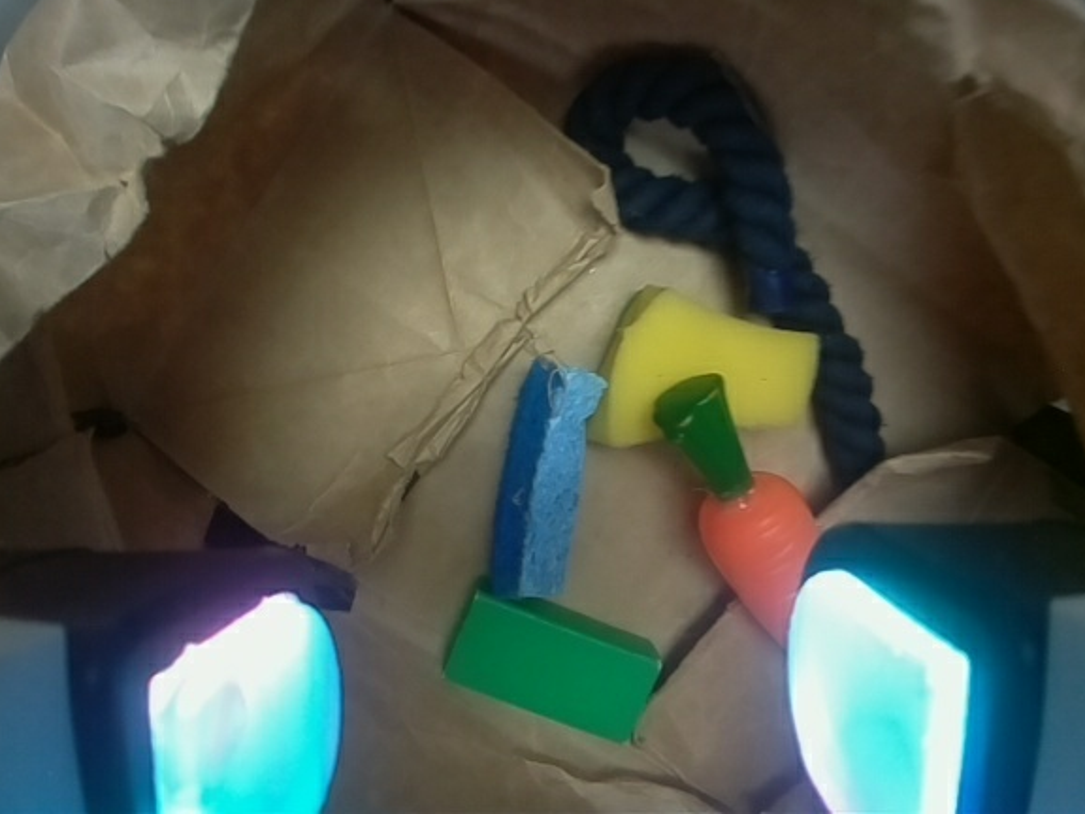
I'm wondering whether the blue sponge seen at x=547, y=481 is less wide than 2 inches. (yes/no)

Yes.

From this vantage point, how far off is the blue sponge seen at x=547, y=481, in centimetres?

The blue sponge seen at x=547, y=481 sits about 16.5 centimetres away.

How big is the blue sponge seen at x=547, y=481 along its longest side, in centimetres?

My estimate is 6.4 centimetres.

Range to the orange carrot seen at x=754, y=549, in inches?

Looks like 6.3 inches.

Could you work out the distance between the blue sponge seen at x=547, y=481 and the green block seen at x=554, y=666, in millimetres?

That's roughly 61 millimetres.

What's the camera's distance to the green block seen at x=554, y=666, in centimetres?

About 18.2 centimetres.

